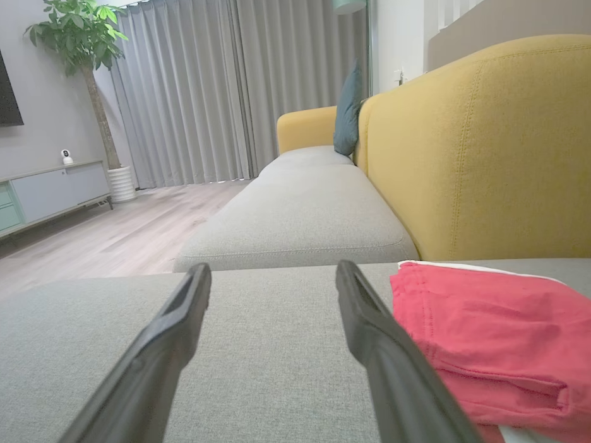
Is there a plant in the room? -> Yes, there is a tall leafy plant in a white pot.
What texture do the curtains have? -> The curtains hang in vertical folds.
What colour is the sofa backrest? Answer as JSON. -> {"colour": "yellow"}
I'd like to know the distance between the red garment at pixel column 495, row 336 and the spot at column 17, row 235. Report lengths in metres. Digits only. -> 3.25
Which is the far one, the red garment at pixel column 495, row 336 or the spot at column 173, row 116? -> spot at column 173, row 116
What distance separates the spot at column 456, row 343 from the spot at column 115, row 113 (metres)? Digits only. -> 4.36
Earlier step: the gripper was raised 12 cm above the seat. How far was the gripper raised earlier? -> 12 cm
